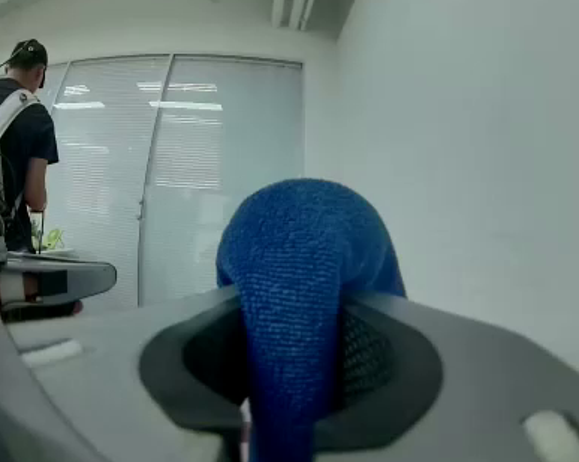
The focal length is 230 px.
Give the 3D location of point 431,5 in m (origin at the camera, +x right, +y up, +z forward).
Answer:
(0.536, 0.787, 0.465)

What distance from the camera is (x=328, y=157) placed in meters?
1.516

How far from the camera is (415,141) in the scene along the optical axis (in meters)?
0.733

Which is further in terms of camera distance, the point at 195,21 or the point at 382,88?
the point at 195,21

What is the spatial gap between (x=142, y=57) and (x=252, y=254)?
7.081 ft

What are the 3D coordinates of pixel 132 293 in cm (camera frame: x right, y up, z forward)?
(-103.6, -46.7, 138.2)

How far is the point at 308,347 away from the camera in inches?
3.35

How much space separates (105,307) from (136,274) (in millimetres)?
371

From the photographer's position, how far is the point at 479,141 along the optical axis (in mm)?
463

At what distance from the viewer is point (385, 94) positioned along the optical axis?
0.884m

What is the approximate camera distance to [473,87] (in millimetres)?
433

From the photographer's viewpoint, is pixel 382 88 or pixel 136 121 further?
pixel 136 121

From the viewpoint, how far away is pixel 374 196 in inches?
42.08

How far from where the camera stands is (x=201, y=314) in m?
0.077

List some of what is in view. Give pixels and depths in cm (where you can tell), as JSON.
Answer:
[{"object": "person", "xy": [12, 154]}, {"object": "cloth", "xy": [302, 298], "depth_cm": 8.6}]

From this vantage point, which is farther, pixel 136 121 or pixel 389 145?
pixel 136 121

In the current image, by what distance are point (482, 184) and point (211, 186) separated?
142.3cm

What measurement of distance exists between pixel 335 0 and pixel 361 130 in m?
1.688
